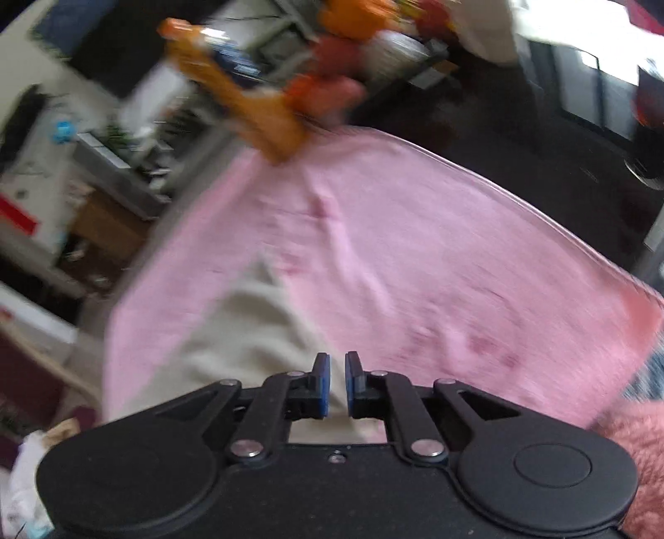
Need the farther of the spot at (387, 390) and the spot at (552, 321) from the camera.
Answer:
spot at (552, 321)
Need the farther of the spot at (122, 315) and the spot at (190, 61) from the camera.
Answer:
spot at (122, 315)
Need the farther of the spot at (587, 280) and the spot at (255, 40) from the camera.
Answer:
spot at (255, 40)
What is the distance between the camera and the spot at (374, 119), in mm? Just the number.
Answer:
380
How far is the spot at (255, 40) from the spot at (587, 280), in mm? Just the number.
Answer:
2376
how far the spot at (387, 390) from the spot at (190, 61)
[mm] Just the number.
Answer:
448
